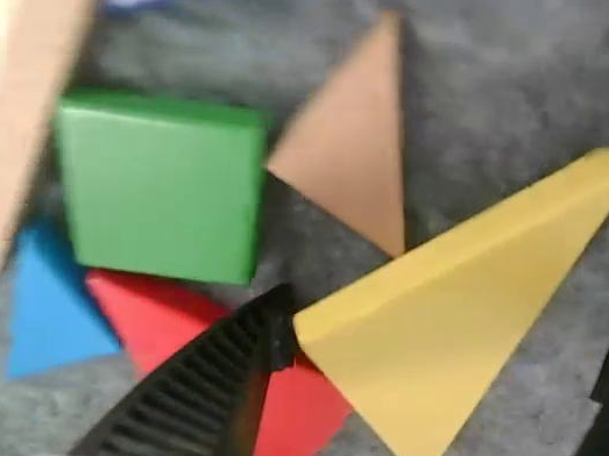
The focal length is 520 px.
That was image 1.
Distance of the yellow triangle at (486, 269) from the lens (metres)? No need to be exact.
0.09 meters.
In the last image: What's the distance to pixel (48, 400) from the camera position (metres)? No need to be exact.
0.15 meters.
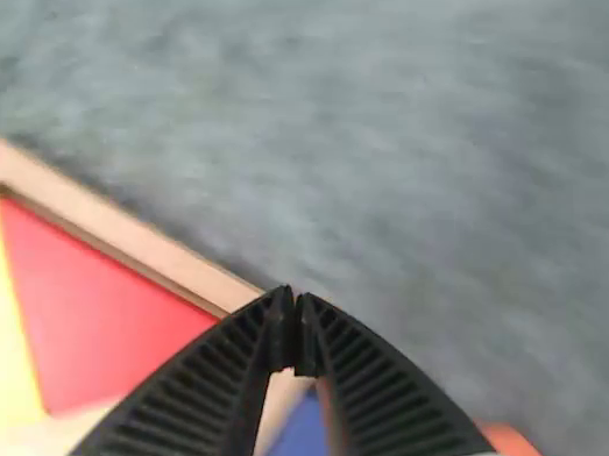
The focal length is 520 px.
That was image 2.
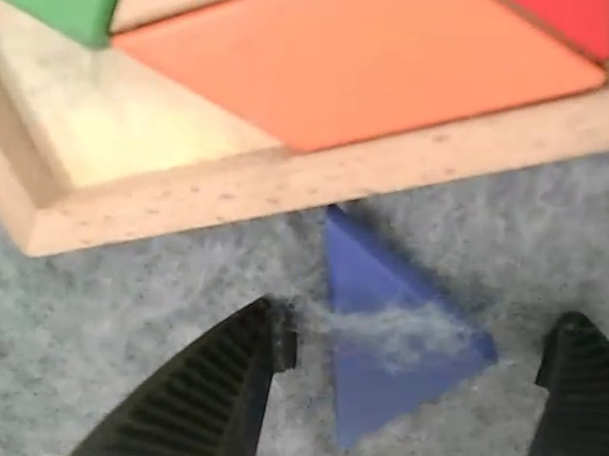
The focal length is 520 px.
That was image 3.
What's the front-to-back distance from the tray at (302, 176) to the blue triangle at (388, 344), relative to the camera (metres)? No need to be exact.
0.02 meters.
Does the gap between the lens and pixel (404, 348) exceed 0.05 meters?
Yes.
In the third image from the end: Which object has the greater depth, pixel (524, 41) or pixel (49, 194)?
Pixel (49, 194).
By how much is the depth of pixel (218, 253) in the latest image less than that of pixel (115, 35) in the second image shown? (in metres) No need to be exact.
0.05 meters.
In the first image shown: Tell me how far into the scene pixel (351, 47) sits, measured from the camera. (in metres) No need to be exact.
0.09 meters.
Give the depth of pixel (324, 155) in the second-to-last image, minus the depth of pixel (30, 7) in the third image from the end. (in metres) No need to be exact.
0.09 meters.
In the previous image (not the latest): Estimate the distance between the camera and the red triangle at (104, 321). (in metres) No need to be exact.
0.16 meters.
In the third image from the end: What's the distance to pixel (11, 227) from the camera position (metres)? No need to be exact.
0.11 meters.
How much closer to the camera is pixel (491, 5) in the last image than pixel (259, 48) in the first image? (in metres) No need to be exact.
0.02 meters.
